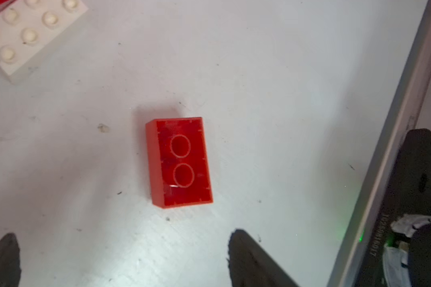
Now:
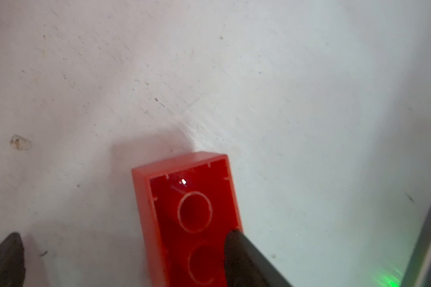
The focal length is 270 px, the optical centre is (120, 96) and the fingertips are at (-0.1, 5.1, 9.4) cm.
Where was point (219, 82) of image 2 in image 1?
[216, 91]
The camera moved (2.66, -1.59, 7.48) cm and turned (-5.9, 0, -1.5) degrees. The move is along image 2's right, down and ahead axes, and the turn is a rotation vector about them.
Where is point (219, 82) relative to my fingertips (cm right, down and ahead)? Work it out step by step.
Same point in image 1: (216, 91)
Lens distortion: small, but non-square pixels can throw off triangulation
Depth by eye ≈ 12.4 cm
Right of the camera = (x − centre x) × depth / focal length = (219 − 120) × 12.4 / 270 = 4.5 cm
Down from the camera = (y − centre y) × depth / focal length = (82 − 96) × 12.4 / 270 = -0.6 cm
Offset = (right, down, depth) − fingertips = (4.5, -0.6, 12.4) − (-0.1, 5.1, 9.4) = (4.6, -5.7, 3.0) cm
Is that point where the fingertips would close? no
